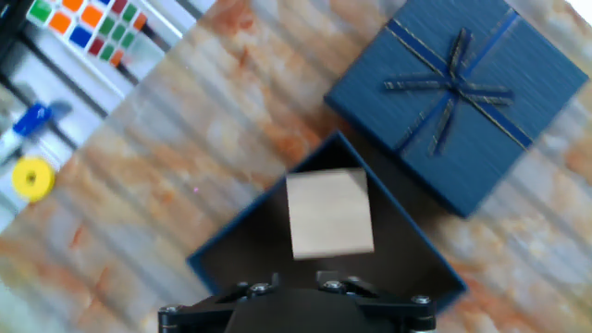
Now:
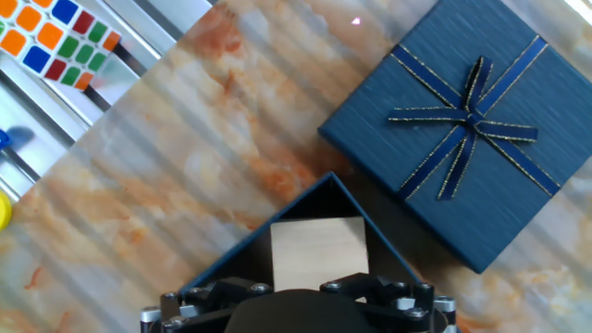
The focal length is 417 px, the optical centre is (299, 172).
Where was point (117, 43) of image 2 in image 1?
[144, 24]
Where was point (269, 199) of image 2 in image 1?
[281, 161]
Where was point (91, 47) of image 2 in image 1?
[123, 27]
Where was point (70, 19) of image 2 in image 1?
[109, 1]
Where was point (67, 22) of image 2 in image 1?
[106, 3]
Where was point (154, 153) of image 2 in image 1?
[179, 122]
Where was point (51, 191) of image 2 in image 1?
[89, 158]
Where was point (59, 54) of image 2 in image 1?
[100, 31]
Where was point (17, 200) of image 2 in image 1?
[59, 167]
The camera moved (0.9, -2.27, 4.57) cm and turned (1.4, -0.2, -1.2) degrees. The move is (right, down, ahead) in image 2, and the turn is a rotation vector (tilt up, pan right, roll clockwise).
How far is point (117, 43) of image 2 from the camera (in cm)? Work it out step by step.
Same point in image 1: (144, 24)
Lens distortion: small
Without the rotation = (144, 24) rotated by (-1.4, 0.2, 1.2) degrees = (150, 32)
Shift in x = 150 − 117 = 33 px
Pixels from centre = 150 − 299 = -149 px
Depth = (focal length × move right − pixels from centre × move ahead) / shift = (417 × 0.9 − (-149) × 4.57) / 33 = (375.3 − (-680.93)) / 33 = 1056.23 / 33 = 32.0 cm
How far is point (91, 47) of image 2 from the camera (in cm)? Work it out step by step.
Same point in image 1: (123, 27)
Lens distortion: small
Without the rotation = (123, 27) rotated by (-1.4, 0.2, 1.2) degrees = (129, 35)
Shift in x = 129 − 91 = 38 px
Pixels from centre = 129 − 299 = -170 px
Depth = (focal length × move right − pixels from centre × move ahead) / shift = (417 × 0.9 − (-170) × 4.57) / 38 = (375.3 − (-776.9)) / 38 = 1152.2 / 38 = 30.3 cm
